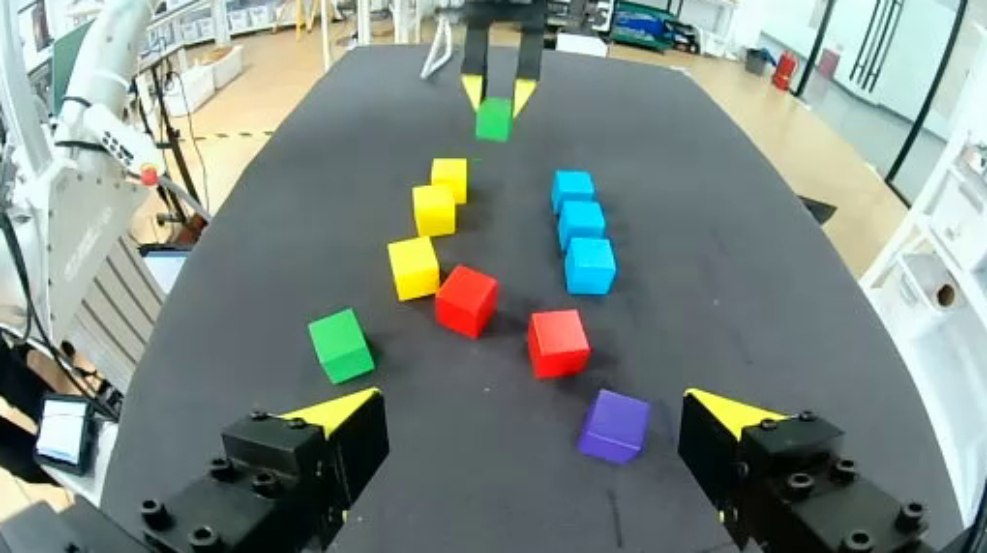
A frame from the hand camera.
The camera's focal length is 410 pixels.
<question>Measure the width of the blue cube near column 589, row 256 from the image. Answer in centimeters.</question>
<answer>3.4</answer>
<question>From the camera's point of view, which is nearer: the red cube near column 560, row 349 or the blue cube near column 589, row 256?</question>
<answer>red cube</answer>
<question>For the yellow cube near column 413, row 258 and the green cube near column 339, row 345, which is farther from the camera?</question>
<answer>yellow cube</answer>
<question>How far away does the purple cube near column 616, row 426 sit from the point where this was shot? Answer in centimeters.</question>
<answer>20.0</answer>
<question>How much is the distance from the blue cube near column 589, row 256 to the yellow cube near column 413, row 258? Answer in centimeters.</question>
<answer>12.3</answer>
